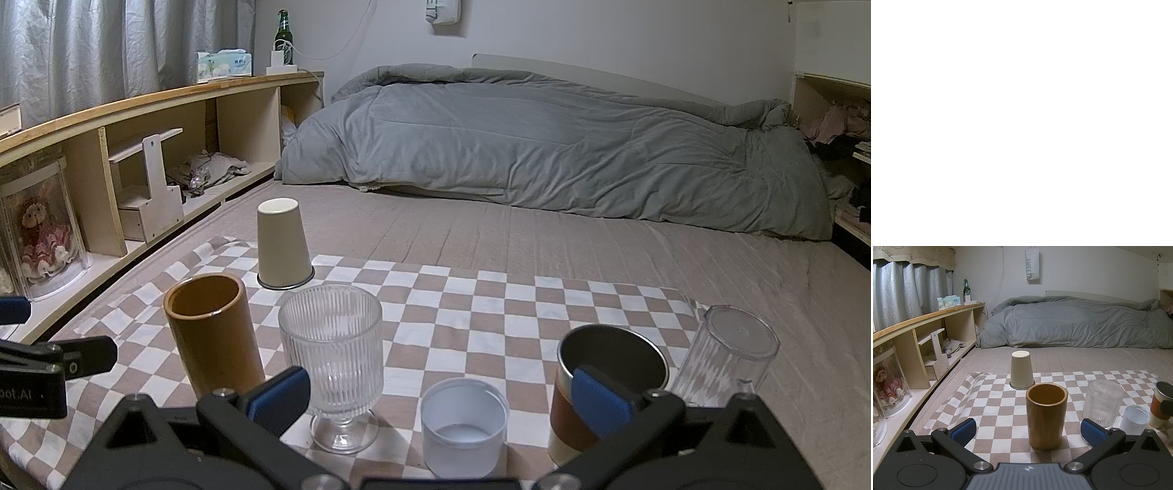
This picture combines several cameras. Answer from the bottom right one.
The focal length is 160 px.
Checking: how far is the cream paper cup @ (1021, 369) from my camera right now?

48.2 cm

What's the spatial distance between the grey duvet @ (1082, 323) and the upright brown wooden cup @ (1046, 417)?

104.2 cm

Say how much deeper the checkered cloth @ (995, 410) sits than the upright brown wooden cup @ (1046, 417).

16.3 cm

